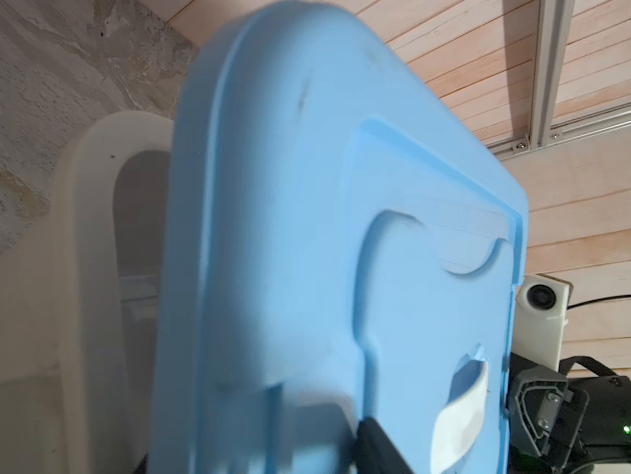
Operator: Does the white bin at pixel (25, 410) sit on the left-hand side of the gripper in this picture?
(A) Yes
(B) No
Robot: A
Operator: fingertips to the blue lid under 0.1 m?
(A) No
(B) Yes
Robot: B
